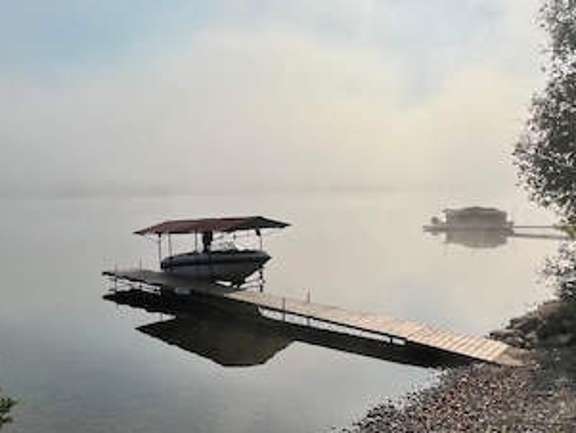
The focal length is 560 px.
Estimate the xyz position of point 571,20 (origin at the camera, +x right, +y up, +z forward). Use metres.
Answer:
(7.93, 5.57, 16.54)

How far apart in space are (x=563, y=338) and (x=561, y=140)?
539cm

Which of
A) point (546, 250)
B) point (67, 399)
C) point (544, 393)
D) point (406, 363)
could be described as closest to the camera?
point (544, 393)

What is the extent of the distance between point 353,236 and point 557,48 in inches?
2475

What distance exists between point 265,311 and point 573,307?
43.8ft

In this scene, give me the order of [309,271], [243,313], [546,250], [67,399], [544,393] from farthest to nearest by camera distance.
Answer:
[546,250] → [309,271] → [243,313] → [67,399] → [544,393]

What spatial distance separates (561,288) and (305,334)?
9448mm

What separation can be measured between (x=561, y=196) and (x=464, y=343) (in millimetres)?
5272

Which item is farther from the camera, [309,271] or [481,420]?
[309,271]

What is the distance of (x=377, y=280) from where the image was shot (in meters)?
39.6

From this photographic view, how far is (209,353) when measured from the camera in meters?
20.8

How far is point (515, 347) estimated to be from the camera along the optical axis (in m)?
17.4

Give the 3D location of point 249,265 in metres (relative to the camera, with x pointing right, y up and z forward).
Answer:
(-2.09, -2.53, 29.31)

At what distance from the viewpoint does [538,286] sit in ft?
117

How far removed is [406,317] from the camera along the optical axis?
26.8 meters

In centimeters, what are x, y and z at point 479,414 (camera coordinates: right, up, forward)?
(374, -392, 1162)

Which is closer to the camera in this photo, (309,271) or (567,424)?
(567,424)

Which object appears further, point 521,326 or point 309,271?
point 309,271

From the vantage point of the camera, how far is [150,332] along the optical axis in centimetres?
2392

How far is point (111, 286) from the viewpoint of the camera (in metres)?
35.6

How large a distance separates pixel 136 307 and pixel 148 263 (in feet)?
66.6

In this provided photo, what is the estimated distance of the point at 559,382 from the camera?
12.4 metres

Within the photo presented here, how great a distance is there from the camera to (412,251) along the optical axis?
195ft
